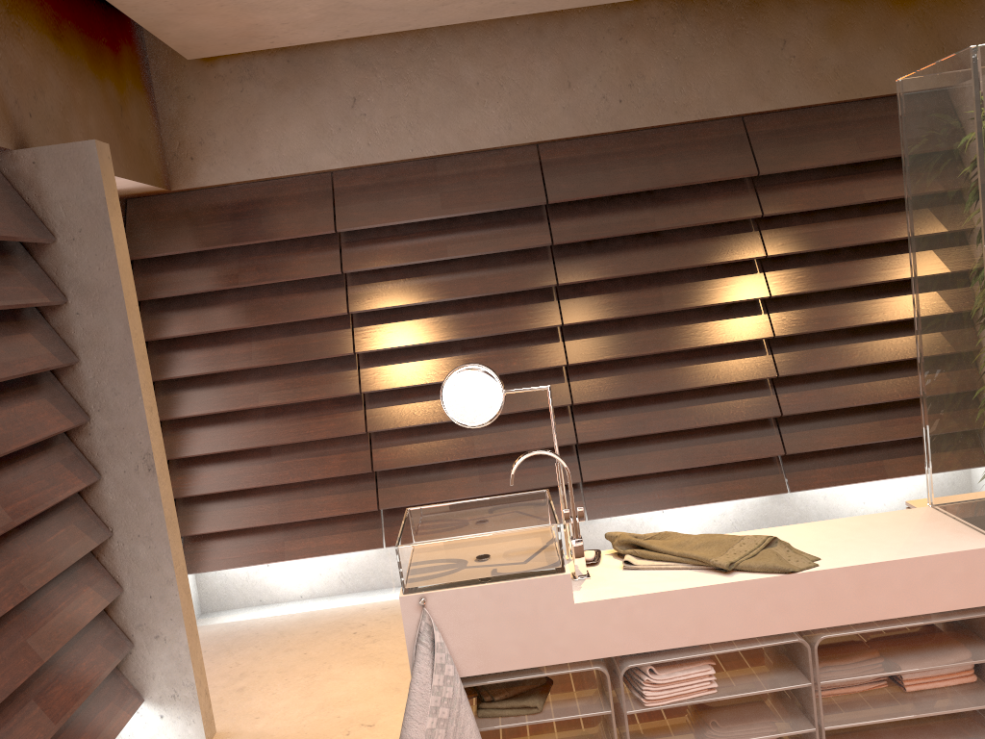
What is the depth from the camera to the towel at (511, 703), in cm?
227.5
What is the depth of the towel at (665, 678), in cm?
224.3
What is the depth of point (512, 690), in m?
2.287
